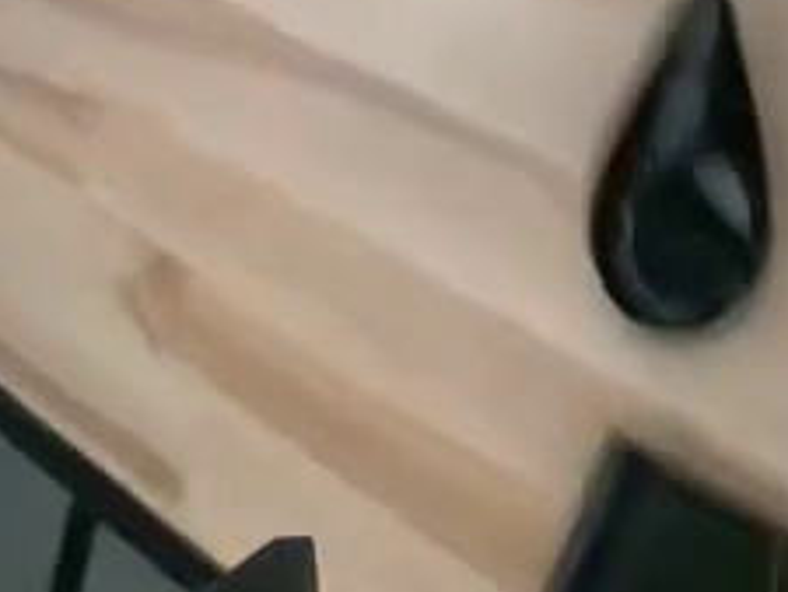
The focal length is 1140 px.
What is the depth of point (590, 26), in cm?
30.8
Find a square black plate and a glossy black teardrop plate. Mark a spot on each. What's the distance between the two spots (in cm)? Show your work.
Square black plate: pixel (660, 590), depth ≈ 31.2 cm
Glossy black teardrop plate: pixel (684, 211), depth ≈ 29.3 cm
Gap in the image plane ≈ 10.0 cm
Depth gap = 31.2 − 29.3 = 1.9 cm
Straight-line distance = √(gap in the image plane² + depth gap²) = √(10.0² + 1.9²) = 10.2 cm
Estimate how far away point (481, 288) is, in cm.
34.0
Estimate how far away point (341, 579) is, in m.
0.390
